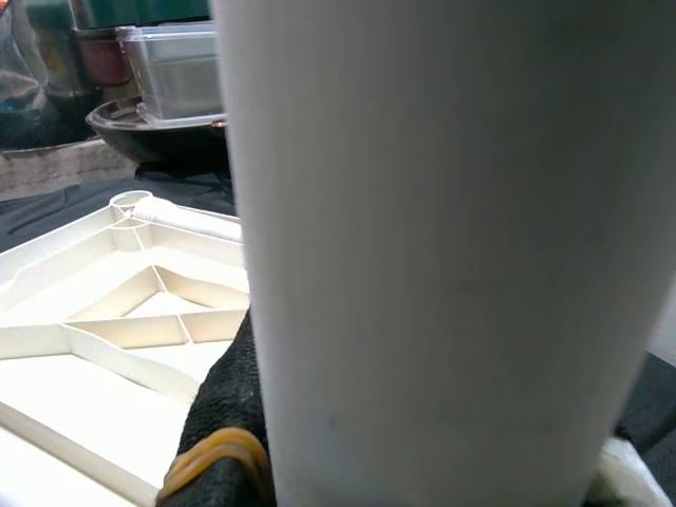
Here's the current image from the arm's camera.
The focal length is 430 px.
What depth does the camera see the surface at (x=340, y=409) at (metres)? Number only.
0.059
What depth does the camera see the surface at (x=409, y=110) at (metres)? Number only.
0.043
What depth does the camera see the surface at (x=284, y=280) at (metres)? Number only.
0.057
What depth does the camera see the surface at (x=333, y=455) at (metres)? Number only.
0.061
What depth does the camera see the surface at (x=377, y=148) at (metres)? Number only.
0.045
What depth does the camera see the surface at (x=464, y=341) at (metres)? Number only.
0.051
